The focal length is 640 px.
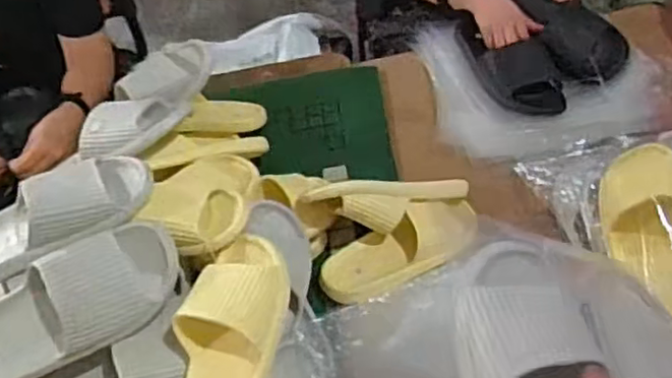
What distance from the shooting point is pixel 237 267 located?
70.7 cm

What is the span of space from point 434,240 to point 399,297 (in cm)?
9.0

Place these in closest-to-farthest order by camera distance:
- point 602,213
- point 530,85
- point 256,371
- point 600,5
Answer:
point 256,371, point 602,213, point 530,85, point 600,5

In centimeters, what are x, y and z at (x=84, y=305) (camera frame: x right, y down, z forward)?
(-26.1, 12.1, 68.2)

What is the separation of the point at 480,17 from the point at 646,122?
313mm

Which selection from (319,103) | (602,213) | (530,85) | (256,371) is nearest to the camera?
(256,371)

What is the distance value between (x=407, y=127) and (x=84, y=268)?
0.545 meters

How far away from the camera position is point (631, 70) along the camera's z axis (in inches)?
38.64

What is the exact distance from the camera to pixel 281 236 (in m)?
0.822

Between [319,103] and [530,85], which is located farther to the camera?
[319,103]

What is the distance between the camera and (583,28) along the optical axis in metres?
1.016

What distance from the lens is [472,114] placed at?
1001 millimetres

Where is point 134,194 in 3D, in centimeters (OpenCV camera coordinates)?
(-22.9, 0.6, 74.7)

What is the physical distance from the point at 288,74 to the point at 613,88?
54.0 cm

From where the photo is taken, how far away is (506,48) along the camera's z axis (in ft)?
3.417

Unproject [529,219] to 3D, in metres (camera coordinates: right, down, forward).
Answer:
(0.274, 0.044, 0.899)

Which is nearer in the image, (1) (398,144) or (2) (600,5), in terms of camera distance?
(1) (398,144)

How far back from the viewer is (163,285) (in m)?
0.710

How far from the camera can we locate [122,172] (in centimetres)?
76.7

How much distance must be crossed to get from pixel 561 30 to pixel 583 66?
74 millimetres

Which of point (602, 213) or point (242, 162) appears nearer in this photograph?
point (602, 213)

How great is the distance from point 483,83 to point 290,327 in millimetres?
512

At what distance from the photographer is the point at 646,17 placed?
3.517ft
